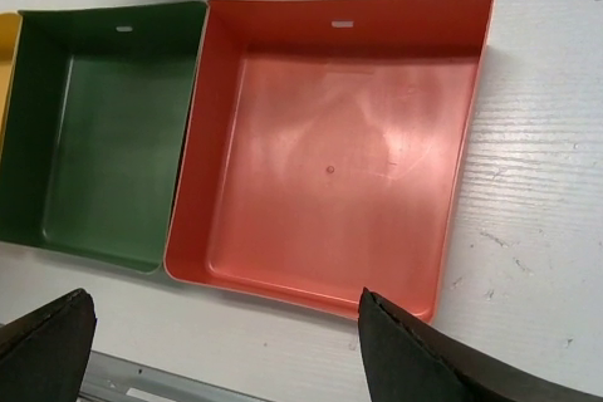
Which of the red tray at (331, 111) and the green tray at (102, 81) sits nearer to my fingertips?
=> The red tray.
